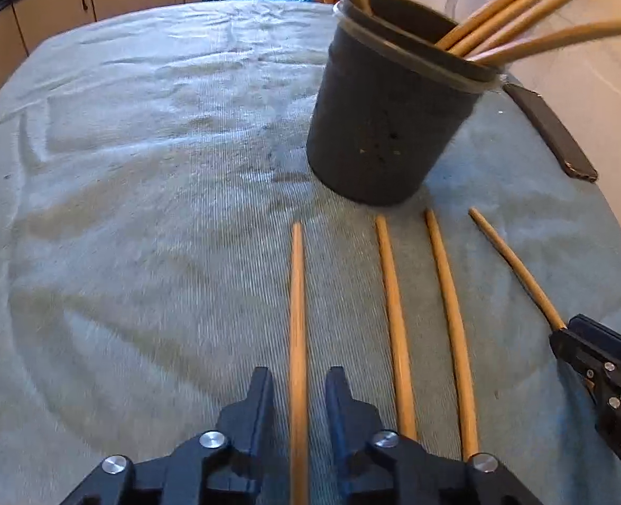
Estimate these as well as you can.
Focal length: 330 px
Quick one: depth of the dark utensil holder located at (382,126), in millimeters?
Around 137 millimeters.
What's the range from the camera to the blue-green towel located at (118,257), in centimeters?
I'd say 14.1 centimeters.
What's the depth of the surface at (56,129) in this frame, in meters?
Looks like 0.182 meters.
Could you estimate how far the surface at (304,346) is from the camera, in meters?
0.134 meters.
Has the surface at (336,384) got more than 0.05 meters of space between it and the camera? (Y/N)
Y
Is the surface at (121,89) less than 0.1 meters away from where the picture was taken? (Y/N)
N
